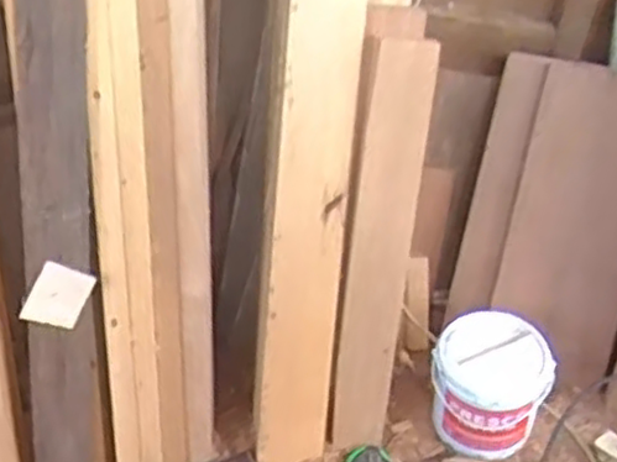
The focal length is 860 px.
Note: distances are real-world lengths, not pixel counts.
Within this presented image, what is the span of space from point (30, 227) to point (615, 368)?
1013 mm

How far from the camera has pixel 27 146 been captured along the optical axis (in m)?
1.101

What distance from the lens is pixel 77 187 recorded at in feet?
3.719

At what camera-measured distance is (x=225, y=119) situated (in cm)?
151.9

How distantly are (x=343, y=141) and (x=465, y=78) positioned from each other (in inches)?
15.03

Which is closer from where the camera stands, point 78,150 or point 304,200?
point 78,150

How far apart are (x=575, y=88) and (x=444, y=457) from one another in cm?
65.4

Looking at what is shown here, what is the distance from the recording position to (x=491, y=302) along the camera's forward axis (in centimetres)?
159.1

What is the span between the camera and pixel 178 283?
49.18 inches

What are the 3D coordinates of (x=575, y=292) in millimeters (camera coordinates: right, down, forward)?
(460, 106, 1504)

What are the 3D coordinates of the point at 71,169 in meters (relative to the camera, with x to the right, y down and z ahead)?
(-0.311, -0.080, 1.119)

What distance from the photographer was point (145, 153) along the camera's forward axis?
114.2 cm

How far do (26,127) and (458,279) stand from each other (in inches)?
34.50

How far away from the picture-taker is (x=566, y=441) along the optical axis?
1.495 m

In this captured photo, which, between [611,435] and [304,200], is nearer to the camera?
[304,200]

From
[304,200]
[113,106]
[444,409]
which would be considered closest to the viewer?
[113,106]

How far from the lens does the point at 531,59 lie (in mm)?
1414

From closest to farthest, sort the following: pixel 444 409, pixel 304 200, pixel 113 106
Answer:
pixel 113 106 → pixel 304 200 → pixel 444 409

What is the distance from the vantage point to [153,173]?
115.7cm

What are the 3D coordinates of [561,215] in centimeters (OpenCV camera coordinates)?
(42.9, -2.6, 147.8)

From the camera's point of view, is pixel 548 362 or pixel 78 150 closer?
pixel 78 150

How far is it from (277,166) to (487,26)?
510 mm

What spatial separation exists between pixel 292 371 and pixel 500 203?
0.478 metres
